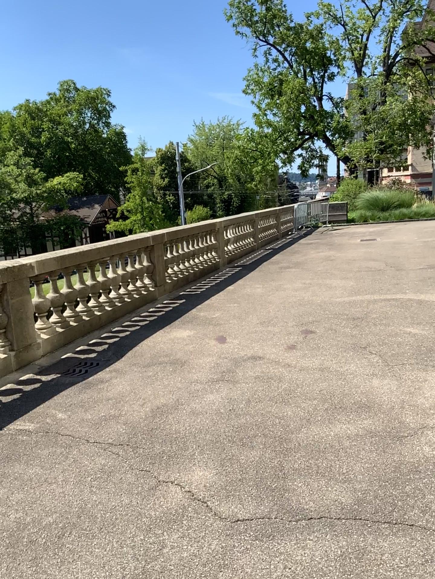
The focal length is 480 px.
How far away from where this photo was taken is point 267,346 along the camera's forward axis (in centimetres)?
487

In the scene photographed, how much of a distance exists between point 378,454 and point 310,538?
31.3 inches

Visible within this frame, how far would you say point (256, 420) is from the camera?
10.8 feet

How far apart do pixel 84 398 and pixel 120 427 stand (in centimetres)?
76

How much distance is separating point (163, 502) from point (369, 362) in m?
2.27

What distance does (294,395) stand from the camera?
3.62 meters

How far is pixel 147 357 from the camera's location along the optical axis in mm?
4996

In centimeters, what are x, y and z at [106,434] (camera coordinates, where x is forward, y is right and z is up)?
(328, -75, -103)

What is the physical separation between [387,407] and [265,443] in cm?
91

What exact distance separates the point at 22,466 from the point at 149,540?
3.78 ft

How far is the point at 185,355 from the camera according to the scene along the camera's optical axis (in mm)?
4930

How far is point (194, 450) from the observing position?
9.80 feet

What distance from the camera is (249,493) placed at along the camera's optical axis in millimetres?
2520

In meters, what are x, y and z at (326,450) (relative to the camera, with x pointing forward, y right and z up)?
(2.85, 0.65, -0.99)

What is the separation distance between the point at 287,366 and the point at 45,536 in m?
2.45

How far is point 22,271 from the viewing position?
4.94 meters

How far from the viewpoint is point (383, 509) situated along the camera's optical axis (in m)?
2.31

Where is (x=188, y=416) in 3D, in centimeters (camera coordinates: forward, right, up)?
(347, -20, -96)
